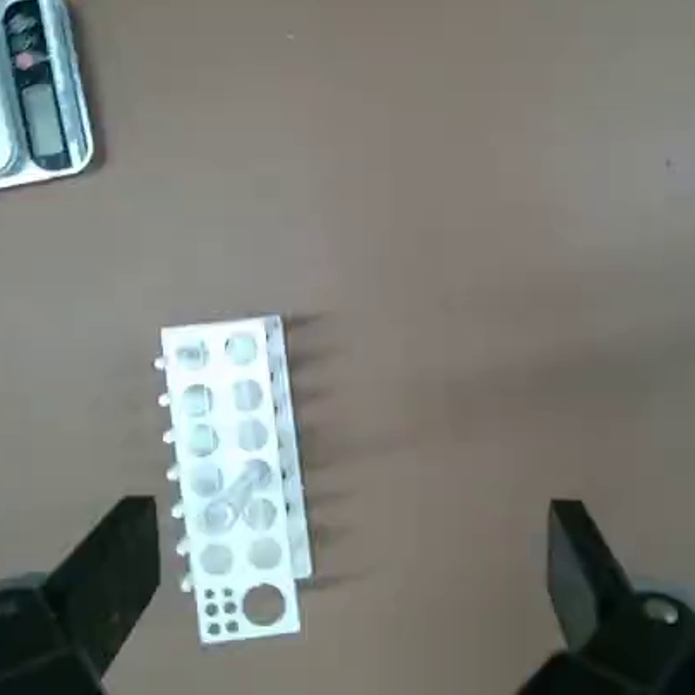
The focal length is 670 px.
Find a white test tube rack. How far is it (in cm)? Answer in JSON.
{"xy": [232, 472], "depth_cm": 46.5}
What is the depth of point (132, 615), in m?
0.13
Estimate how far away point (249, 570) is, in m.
0.47
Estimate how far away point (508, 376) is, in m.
0.56
